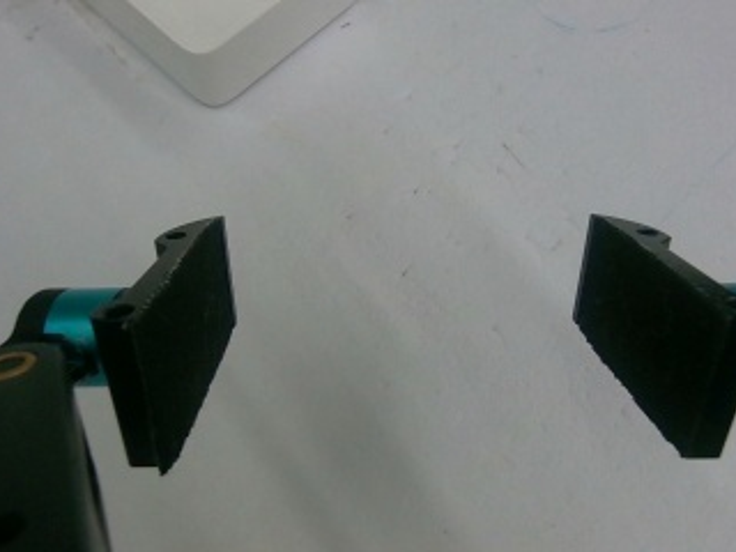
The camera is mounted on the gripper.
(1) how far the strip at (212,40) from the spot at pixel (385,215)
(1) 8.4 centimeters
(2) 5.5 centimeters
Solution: 1
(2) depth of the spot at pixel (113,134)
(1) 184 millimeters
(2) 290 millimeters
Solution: 1
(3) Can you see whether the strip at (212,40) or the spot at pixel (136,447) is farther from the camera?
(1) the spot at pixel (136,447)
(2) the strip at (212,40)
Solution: 2
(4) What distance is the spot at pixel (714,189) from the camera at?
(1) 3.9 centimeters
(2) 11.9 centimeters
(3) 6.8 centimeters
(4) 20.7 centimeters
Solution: 4
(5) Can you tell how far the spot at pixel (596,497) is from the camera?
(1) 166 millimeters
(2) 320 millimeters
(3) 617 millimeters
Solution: 1
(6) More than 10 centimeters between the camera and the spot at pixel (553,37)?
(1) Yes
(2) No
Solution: 1
